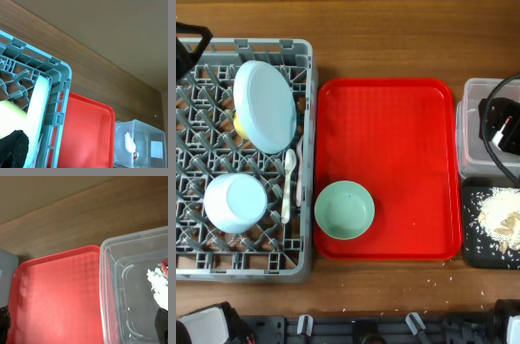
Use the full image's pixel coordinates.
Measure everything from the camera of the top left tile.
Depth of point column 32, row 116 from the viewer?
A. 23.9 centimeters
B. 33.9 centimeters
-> A
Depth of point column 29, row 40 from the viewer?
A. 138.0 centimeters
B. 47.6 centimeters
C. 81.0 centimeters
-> B
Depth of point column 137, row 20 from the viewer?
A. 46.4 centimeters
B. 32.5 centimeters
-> A
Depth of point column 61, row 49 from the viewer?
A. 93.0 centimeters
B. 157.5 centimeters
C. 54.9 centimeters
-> C
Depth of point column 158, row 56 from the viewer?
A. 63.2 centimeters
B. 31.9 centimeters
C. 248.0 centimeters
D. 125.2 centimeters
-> A
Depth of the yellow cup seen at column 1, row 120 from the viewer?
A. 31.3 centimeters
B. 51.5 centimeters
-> A
